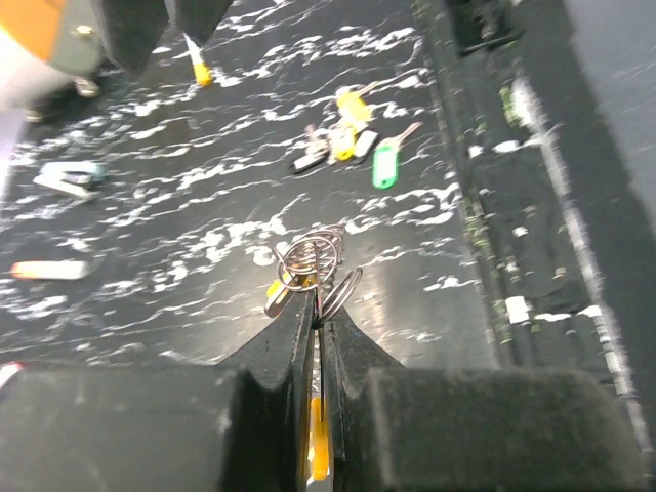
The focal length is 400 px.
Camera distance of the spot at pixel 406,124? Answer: roughly 43.2 centimetres
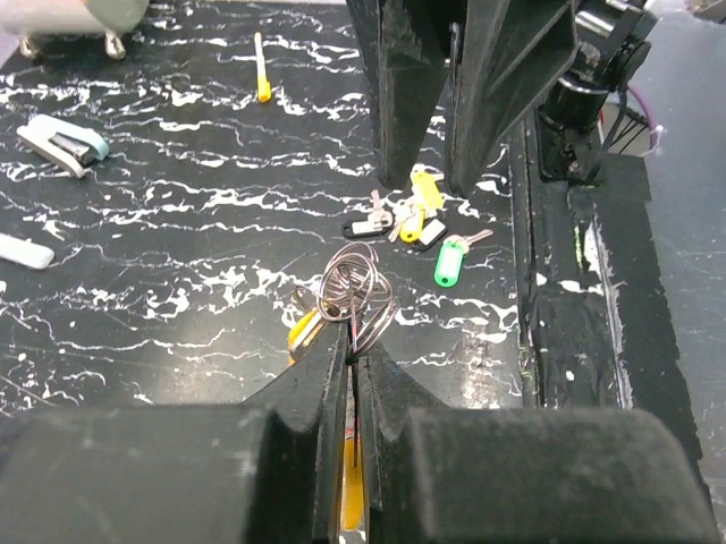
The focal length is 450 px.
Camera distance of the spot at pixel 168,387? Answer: roughly 38.2 centimetres
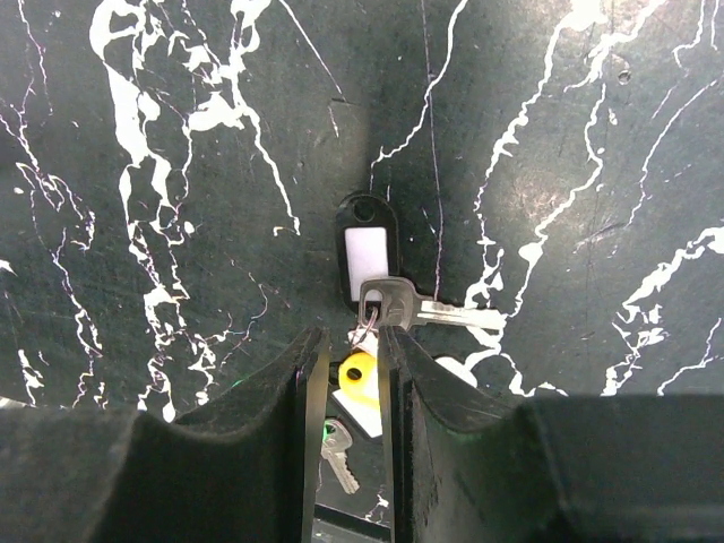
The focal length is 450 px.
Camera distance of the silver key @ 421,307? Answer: roughly 16.2 centimetres
